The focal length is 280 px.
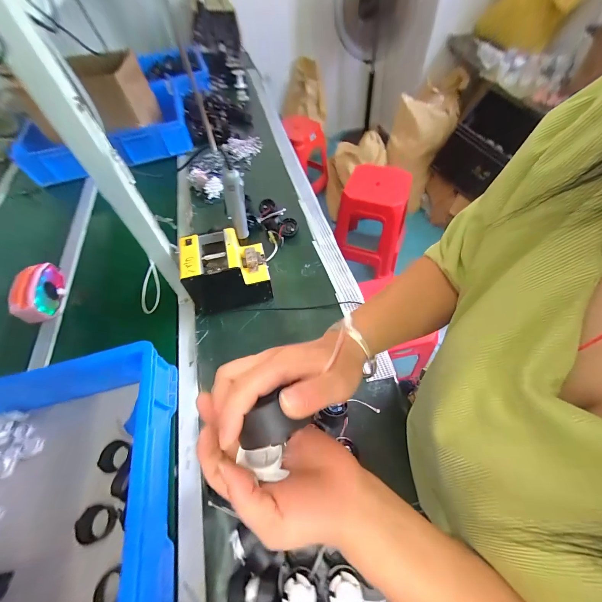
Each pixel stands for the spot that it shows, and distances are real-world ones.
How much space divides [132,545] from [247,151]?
118.1cm

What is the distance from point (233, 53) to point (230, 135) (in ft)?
2.804

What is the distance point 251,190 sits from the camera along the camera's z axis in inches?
42.07

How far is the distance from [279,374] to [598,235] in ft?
0.679

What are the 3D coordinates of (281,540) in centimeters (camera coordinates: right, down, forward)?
(-1.2, 14.5, 16.8)

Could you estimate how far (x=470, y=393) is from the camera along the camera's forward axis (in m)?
0.210

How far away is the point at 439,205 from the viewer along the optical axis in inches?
71.20

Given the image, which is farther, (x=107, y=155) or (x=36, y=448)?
(x=36, y=448)

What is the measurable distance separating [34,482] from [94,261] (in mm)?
569

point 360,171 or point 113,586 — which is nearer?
point 113,586

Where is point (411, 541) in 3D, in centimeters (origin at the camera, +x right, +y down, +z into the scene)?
(7.9, 17.2, 19.8)

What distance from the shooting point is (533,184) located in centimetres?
19.7

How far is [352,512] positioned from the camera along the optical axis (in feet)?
0.606

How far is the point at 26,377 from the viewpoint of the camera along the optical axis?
50.2cm

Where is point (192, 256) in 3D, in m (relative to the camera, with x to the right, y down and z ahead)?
(-0.233, -0.096, 0.596)

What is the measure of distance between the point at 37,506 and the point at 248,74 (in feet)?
6.342

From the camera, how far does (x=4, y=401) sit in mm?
530

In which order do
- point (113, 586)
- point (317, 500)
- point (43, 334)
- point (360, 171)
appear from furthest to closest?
point (360, 171) > point (43, 334) > point (113, 586) > point (317, 500)

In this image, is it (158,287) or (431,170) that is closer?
(158,287)

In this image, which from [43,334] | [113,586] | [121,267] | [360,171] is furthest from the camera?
[360,171]

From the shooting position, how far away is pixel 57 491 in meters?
0.531

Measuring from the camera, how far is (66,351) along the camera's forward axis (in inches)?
33.88

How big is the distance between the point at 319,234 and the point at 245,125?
77.5cm
